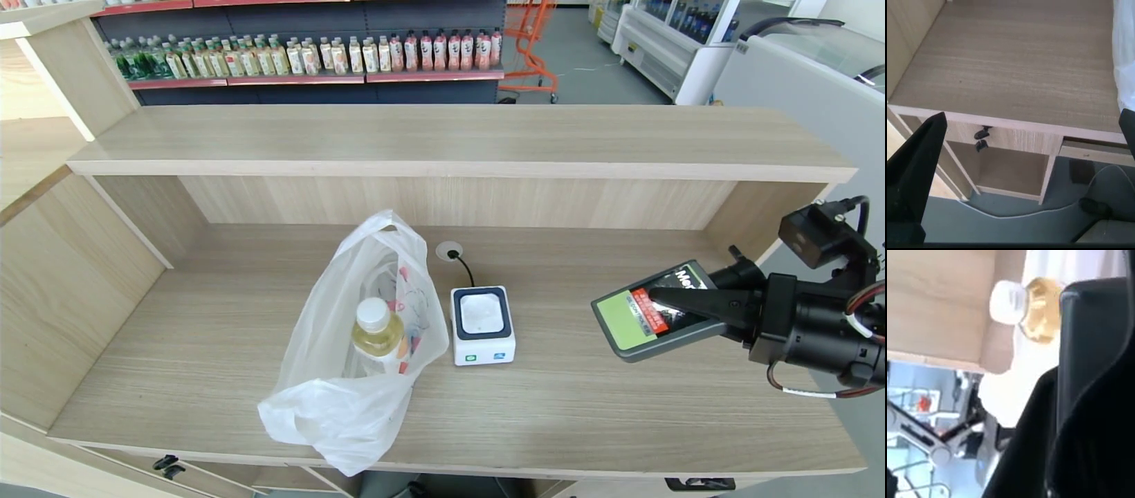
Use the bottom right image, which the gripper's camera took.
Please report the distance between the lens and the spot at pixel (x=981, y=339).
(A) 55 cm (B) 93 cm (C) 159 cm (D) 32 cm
(B)
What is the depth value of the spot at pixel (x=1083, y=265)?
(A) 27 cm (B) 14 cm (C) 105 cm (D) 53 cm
(D)
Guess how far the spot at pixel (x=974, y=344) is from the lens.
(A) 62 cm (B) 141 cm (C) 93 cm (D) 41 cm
(C)
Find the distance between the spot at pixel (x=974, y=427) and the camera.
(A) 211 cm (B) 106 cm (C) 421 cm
(A)
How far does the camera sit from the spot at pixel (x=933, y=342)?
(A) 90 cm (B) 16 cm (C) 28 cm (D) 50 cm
(A)
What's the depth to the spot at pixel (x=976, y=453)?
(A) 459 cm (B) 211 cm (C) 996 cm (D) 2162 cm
(B)
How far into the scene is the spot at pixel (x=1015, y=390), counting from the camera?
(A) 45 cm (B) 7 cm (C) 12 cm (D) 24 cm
(A)
